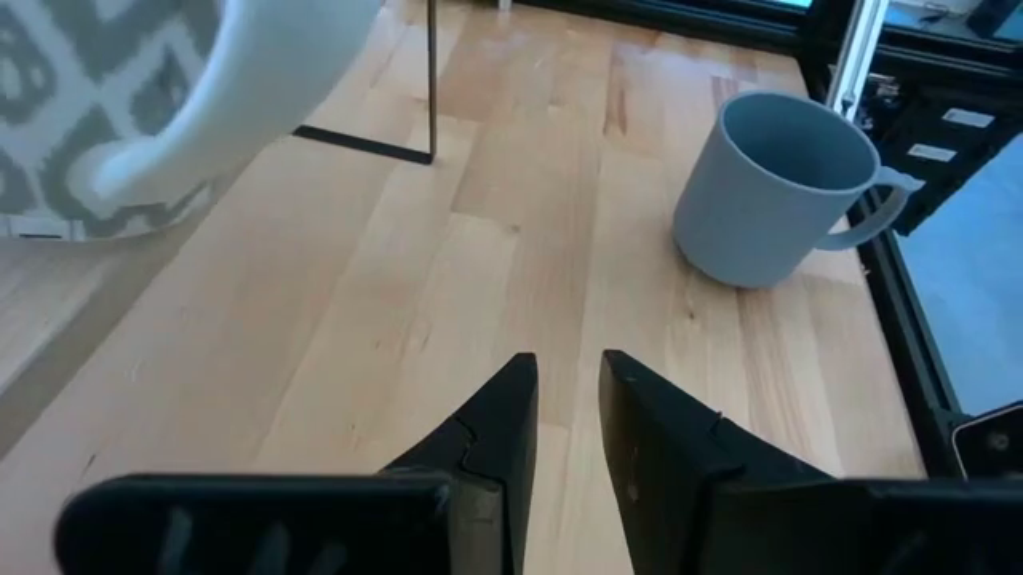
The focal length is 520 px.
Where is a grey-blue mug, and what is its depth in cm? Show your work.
Pixel: (774, 182)
Opposite edges: (719, 281), (843, 117)
Span in pixels = √((843 - 719)² + (281 - 117)²) = 206 px
Physical span ≈ 11.4 cm
Depth = focal length · physical span / span in pixels = 520 · 11.4 / 206 = 28.8 cm
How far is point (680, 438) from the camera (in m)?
0.07
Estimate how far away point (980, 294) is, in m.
1.34
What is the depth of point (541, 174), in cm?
36.9
